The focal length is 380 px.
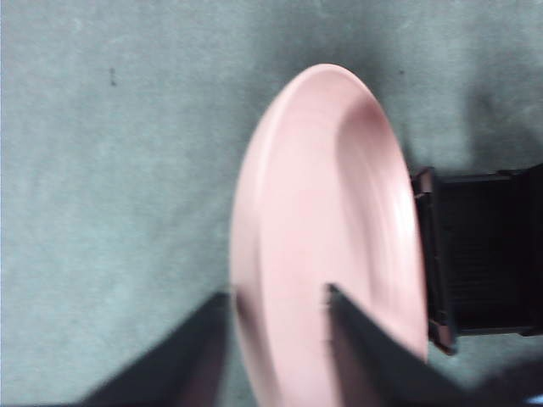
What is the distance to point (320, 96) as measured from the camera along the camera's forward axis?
185mm

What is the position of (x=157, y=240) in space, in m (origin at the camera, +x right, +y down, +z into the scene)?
(-0.094, 0.028, 0.301)

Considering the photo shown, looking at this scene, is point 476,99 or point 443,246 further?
point 476,99

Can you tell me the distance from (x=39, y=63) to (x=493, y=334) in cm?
41.0

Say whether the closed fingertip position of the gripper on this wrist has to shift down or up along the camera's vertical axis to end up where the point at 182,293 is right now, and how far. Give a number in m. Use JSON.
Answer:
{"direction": "down", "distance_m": 0.039}

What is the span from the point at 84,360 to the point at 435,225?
0.269 metres

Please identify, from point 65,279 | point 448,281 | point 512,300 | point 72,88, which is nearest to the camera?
point 448,281

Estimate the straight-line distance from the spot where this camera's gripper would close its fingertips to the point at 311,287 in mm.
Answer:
51

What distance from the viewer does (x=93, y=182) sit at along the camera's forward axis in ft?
1.013

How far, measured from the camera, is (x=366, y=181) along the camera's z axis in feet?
0.796

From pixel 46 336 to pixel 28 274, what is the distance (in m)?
0.050

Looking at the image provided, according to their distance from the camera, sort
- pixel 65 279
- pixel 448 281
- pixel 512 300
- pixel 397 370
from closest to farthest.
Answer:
pixel 397 370
pixel 448 281
pixel 512 300
pixel 65 279

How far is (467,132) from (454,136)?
0.010 metres

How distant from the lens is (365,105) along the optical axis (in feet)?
0.740

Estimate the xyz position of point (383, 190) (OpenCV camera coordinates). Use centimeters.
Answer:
(6.7, -0.9, 24.7)

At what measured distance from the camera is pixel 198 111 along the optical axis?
1.030ft

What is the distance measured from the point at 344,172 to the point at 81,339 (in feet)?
0.765

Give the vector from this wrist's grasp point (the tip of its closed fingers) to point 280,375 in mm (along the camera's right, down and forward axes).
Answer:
(0, 30, 12)

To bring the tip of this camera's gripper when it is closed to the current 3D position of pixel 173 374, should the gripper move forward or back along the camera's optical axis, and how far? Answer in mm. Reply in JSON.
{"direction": "back", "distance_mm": 47}

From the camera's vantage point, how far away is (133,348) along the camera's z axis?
0.955 ft

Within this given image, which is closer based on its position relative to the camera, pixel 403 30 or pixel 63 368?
pixel 63 368

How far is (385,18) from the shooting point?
1.046 feet

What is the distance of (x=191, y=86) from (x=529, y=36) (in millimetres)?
278

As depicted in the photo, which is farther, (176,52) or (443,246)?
(176,52)

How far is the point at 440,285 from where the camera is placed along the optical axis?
23.1 cm

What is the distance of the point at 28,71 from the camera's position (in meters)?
0.323

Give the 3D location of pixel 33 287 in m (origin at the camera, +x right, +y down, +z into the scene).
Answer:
(-0.189, 0.064, 0.300)
